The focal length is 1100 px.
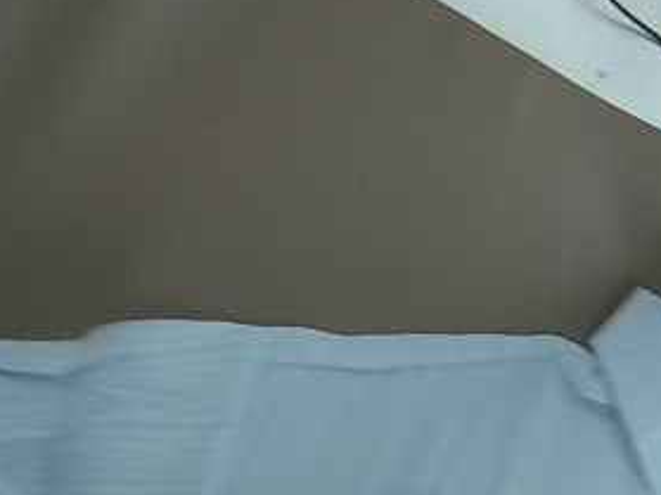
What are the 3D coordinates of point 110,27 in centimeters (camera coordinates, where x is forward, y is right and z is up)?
(48.9, -9.4, 9.4)

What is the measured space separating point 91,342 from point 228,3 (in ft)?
0.56

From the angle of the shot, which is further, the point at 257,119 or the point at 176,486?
the point at 257,119

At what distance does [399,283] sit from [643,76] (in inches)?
11.77

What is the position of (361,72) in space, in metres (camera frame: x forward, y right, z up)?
(0.516, 0.014, 0.079)

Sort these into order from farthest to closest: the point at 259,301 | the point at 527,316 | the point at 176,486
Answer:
the point at 527,316 > the point at 259,301 > the point at 176,486

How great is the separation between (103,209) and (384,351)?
0.13m

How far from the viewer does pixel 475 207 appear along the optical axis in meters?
0.51

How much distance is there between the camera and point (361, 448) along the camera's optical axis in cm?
45.1

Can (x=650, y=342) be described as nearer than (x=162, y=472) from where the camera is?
No

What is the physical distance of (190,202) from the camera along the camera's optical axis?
0.47 m

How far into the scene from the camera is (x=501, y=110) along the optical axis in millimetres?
529

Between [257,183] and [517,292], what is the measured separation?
0.13m

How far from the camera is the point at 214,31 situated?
50.2 cm

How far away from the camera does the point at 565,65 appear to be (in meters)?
0.69

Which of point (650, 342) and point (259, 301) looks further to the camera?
point (650, 342)

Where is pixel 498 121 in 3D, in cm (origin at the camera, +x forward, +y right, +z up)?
(52.7, 7.9, 5.9)

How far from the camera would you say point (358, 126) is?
505 millimetres

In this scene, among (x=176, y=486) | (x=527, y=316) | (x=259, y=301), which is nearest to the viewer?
(x=176, y=486)

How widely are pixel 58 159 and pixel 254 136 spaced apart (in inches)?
3.33

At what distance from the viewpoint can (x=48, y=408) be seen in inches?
16.60

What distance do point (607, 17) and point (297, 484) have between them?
40.7 cm

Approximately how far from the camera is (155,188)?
18.45 inches
